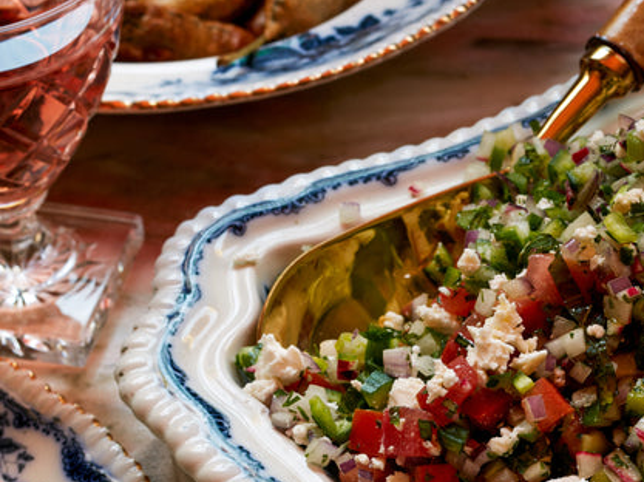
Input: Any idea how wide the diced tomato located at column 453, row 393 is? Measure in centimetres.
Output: 1.4 cm, roughly.
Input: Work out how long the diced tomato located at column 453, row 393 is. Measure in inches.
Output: 0.8 in end to end.
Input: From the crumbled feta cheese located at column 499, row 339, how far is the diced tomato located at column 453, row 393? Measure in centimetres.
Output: Approximately 2.4 cm.
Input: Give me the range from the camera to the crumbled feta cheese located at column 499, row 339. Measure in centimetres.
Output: The camera is 58.4 cm from the crumbled feta cheese located at column 499, row 339.
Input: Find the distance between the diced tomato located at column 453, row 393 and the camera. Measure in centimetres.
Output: About 58.0 cm.
